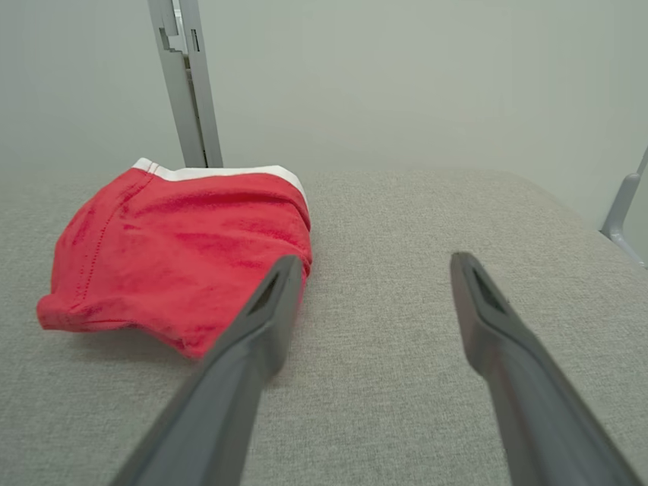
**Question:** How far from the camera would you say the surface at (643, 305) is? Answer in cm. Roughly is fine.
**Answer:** 28 cm

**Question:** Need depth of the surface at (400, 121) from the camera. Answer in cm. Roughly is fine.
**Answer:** 76 cm

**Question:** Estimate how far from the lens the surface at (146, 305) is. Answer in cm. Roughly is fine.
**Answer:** 21 cm

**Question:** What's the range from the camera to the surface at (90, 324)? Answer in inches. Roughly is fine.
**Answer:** 8 in

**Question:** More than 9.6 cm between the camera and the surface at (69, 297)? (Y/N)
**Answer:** Y

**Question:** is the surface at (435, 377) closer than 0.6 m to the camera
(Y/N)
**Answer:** Y

